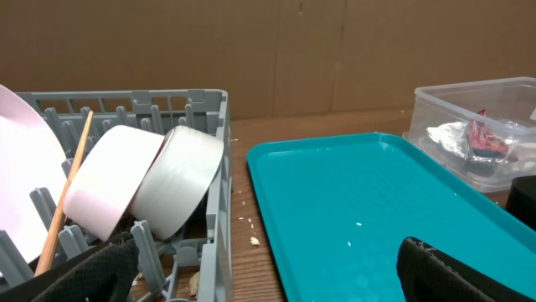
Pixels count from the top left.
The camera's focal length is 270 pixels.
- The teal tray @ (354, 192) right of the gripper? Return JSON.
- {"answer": true}
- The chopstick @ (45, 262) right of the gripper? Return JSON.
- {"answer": false}
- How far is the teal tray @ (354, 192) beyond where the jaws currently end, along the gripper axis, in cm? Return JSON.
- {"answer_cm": 25.5}
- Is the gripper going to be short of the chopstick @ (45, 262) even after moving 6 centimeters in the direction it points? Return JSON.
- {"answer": true}
